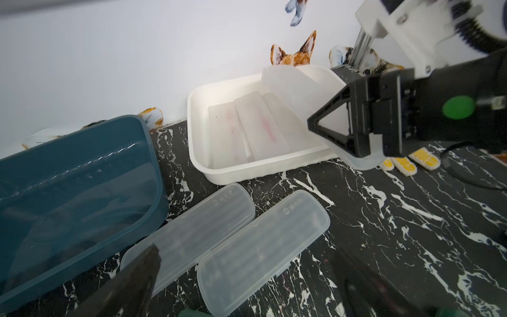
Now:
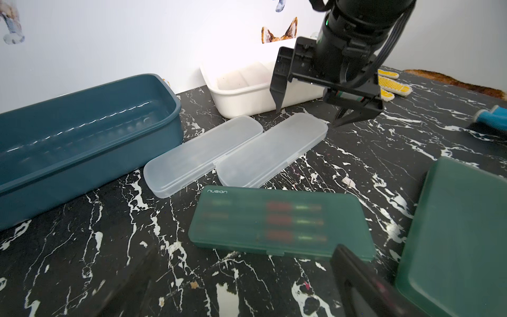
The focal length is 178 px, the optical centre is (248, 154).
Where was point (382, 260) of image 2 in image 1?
out of view
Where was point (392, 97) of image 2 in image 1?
[414, 171]
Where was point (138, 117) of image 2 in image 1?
[124, 164]
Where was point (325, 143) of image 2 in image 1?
[325, 241]
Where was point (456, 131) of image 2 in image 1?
[483, 245]
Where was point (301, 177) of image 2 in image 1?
[290, 296]
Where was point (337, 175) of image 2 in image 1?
[331, 299]
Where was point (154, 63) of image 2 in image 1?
[142, 93]
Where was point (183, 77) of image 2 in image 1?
[174, 102]
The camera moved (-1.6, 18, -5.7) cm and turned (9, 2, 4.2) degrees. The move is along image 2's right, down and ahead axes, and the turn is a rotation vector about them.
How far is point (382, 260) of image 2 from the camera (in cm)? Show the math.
Match in image 1: out of view, so can't triangulate
Estimated depth ≈ 18.9 cm
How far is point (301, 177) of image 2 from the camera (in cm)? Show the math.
Match in image 1: (290, 296)
Lens distortion: small, but non-square pixels can throw off triangulation
Estimated depth ≈ 27.1 cm
